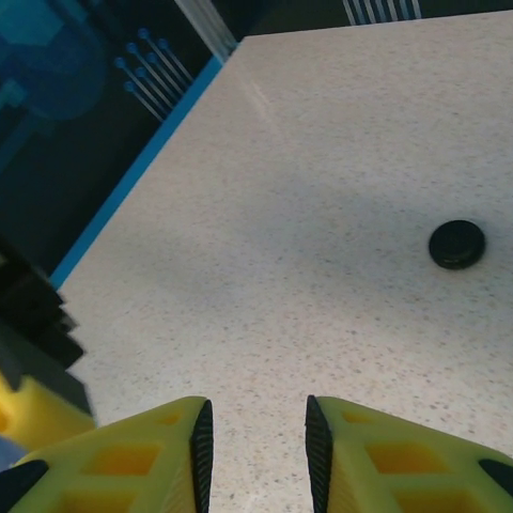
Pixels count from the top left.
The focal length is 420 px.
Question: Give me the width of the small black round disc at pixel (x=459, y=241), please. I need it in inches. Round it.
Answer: 2 inches.

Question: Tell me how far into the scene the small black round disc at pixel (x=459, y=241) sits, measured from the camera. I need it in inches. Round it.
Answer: 15 inches.

